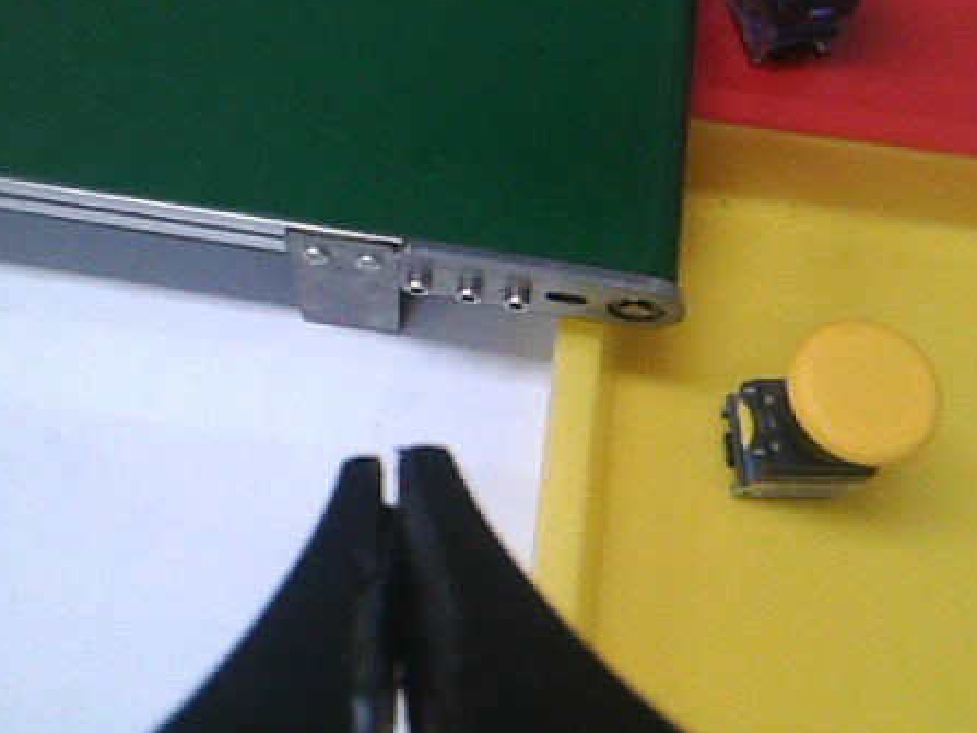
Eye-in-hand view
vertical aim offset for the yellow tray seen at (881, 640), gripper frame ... Down: 6.0 inches
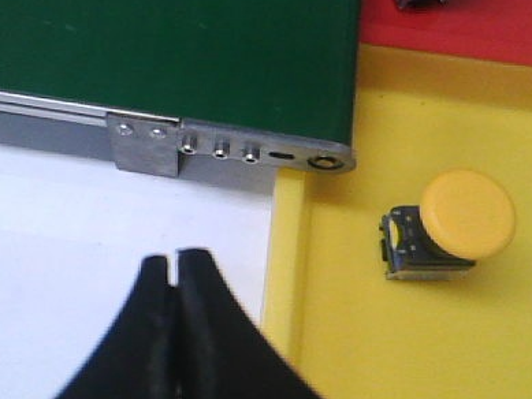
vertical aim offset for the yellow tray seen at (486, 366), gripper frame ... Down: 6.0 inches
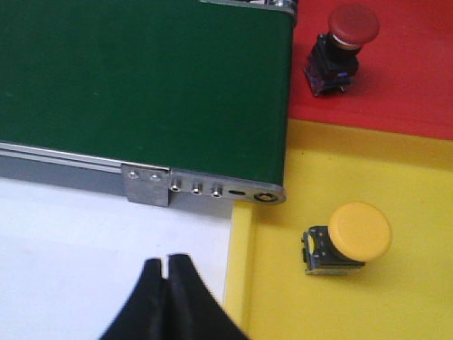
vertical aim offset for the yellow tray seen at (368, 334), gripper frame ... Down: 6.1 inches
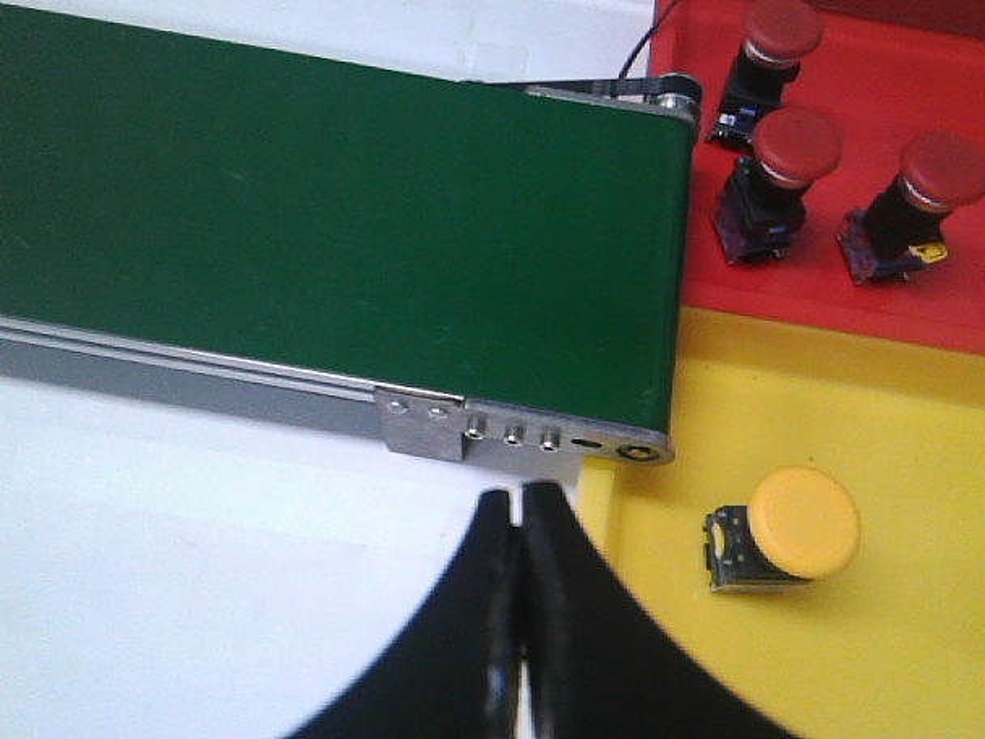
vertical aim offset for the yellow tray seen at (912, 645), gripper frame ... Down: 6.4 inches
